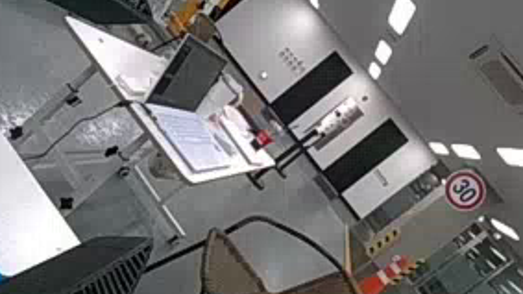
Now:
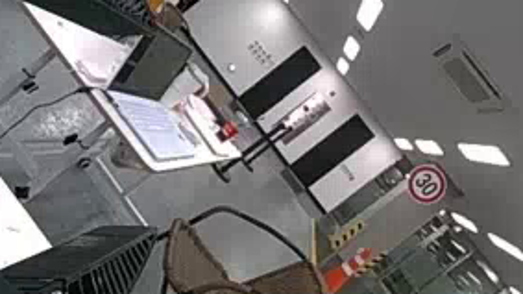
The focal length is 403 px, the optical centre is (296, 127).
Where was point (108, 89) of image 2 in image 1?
[146, 102]
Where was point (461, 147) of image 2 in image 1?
[499, 151]
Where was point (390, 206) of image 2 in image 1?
[427, 213]
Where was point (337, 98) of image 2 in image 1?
[369, 103]
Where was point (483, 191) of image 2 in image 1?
out of view
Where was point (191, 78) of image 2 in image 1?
[225, 88]
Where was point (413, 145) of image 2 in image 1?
[448, 149]
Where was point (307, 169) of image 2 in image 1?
[340, 174]
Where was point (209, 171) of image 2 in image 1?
[244, 179]
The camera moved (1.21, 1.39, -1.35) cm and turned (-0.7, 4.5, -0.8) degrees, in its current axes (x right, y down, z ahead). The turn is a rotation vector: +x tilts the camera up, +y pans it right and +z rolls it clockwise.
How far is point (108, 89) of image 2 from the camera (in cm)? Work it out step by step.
Match in image 1: (146, 102)
Lens distortion: small
Without the rotation = (146, 102) rotated by (0.7, -4.5, 0.8) degrees = (109, 94)
Disparity in y = 94 - 89 = 5 px, too small to triangulate
Depth ≈ 109.5 cm
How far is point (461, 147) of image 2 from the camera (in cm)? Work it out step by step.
Match in image 1: (499, 151)
Lens distortion: small
Without the rotation = (499, 151) rotated by (0.7, -4.5, 0.8) degrees = (460, 148)
Disparity in x = 460 - 461 = -1 px, too small to triangulate
Depth ≈ 570.6 cm
